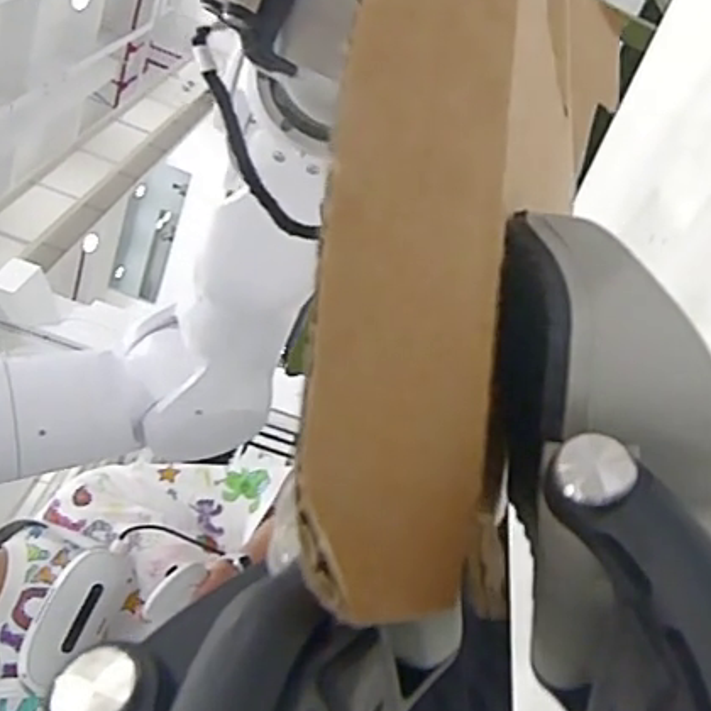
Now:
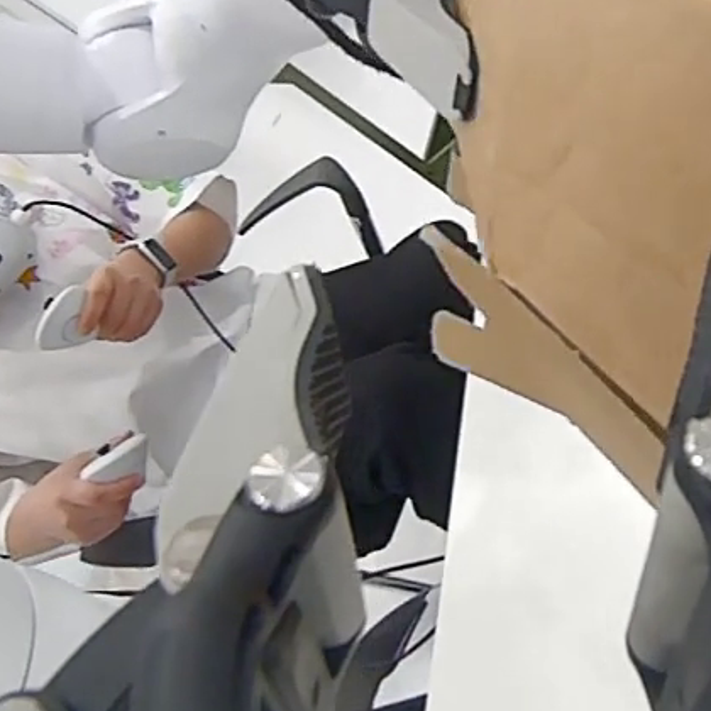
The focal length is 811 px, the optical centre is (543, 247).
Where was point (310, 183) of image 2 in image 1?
hidden
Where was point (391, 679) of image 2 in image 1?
out of view
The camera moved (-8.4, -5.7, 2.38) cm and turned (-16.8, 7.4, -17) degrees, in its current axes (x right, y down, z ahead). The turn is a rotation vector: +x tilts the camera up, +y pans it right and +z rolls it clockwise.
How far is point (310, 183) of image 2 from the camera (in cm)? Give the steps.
In image 1: hidden, so can't triangulate
Estimated depth ~ 105.3 cm
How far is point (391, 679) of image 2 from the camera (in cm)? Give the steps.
In image 1: out of view, so can't triangulate
Estimated depth ~ 86.1 cm
